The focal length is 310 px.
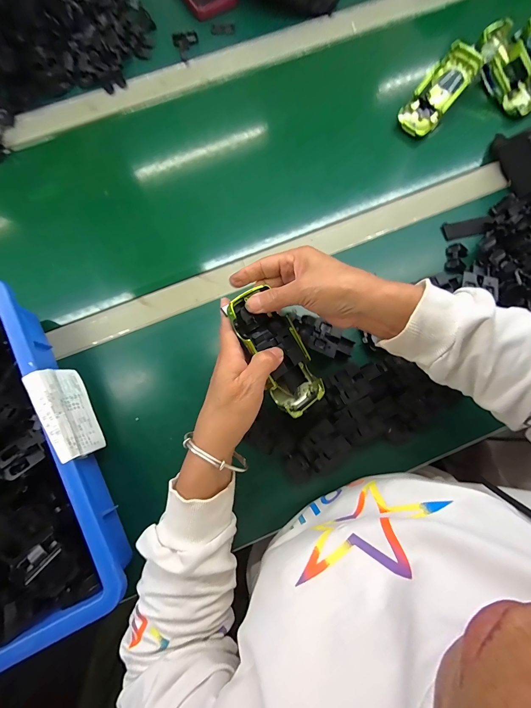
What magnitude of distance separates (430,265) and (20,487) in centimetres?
55.5

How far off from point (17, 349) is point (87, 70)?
17.93 inches

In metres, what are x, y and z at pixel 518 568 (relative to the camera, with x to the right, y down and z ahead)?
(0.145, 0.123, 0.177)

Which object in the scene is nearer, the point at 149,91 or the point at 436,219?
the point at 436,219

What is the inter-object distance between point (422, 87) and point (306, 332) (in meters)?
0.422

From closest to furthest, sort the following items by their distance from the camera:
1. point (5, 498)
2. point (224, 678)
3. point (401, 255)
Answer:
point (224, 678)
point (5, 498)
point (401, 255)

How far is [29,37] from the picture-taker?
0.481 meters

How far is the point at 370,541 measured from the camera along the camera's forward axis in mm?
240

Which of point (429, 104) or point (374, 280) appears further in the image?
point (429, 104)

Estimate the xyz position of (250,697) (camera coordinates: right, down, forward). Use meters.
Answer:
(-0.010, 0.213, 0.191)

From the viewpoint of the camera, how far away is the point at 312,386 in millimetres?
334

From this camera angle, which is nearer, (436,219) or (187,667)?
(187,667)

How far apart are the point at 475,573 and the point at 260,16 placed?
0.786m

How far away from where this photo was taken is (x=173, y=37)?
499 mm

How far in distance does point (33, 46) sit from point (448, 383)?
765mm

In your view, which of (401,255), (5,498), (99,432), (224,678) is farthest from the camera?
(401,255)

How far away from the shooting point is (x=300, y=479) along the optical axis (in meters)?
0.373

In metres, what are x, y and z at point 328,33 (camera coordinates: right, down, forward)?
(0.105, -0.534, 0.514)

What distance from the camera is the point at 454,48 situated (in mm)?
459

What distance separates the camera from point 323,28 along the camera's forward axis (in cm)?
51.4

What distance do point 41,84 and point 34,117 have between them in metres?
0.052

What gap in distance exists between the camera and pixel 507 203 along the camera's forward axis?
16.63 inches

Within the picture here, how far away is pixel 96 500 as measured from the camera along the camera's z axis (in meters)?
0.321
